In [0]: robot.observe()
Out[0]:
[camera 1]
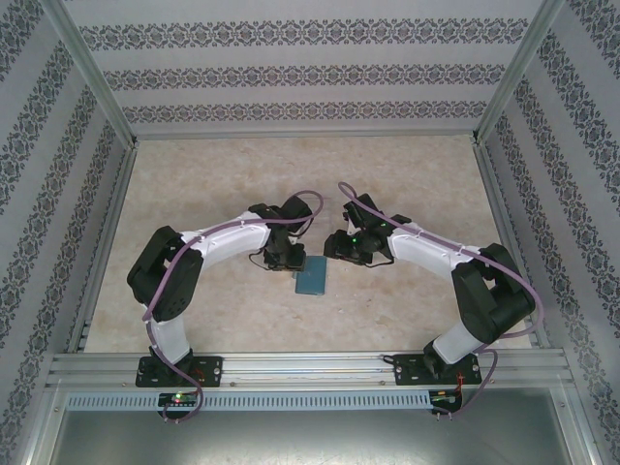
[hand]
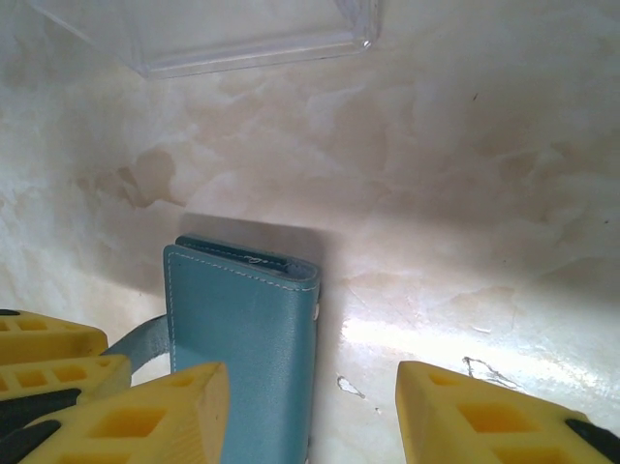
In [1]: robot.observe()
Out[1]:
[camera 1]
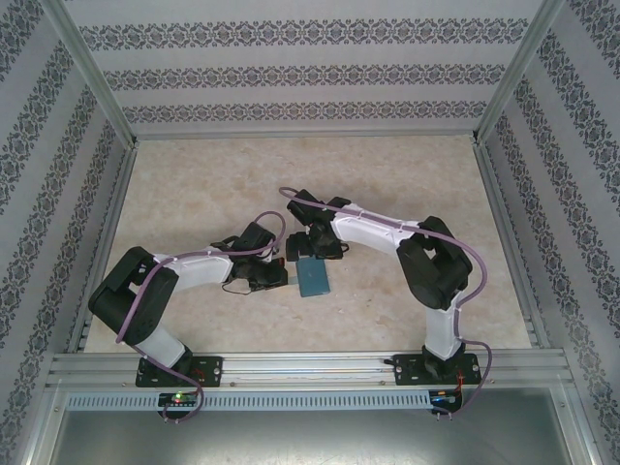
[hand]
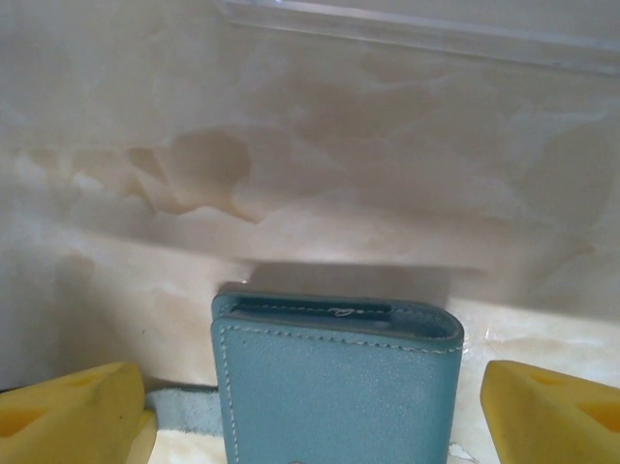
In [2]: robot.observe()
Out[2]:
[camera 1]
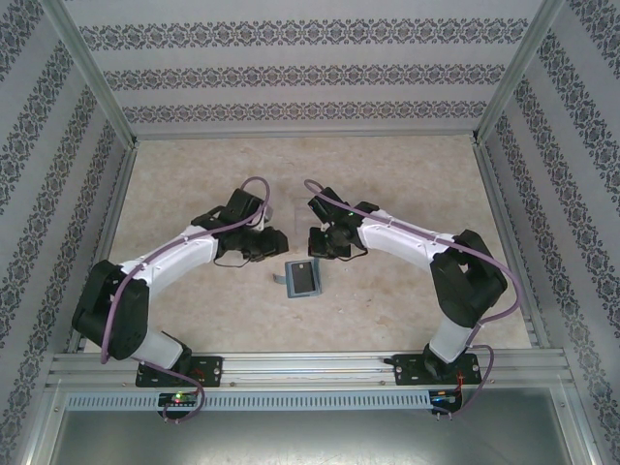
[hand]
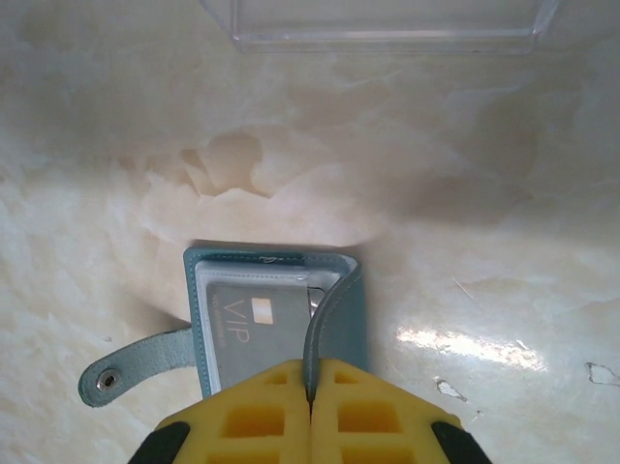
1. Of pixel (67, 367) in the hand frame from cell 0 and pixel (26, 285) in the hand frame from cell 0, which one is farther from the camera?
pixel (26, 285) in the hand frame from cell 0
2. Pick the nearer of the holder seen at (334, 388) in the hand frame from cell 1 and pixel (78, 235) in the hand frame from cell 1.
holder seen at (334, 388) in the hand frame from cell 1
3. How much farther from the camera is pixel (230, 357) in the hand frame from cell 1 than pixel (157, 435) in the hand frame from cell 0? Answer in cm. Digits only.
5.4
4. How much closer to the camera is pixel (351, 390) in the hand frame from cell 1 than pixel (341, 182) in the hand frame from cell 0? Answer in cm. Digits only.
2.7
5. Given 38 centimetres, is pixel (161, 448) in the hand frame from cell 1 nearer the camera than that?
Yes.
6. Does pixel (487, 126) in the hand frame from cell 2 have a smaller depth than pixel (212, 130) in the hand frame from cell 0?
Yes.
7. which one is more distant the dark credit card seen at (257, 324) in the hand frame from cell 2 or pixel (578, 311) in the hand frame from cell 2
dark credit card seen at (257, 324) in the hand frame from cell 2
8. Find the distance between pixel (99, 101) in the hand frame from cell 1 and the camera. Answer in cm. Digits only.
11.5
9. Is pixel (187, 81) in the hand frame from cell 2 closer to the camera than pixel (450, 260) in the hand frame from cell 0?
No.
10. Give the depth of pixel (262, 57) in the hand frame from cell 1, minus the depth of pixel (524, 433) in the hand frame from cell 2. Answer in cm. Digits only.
-4.1
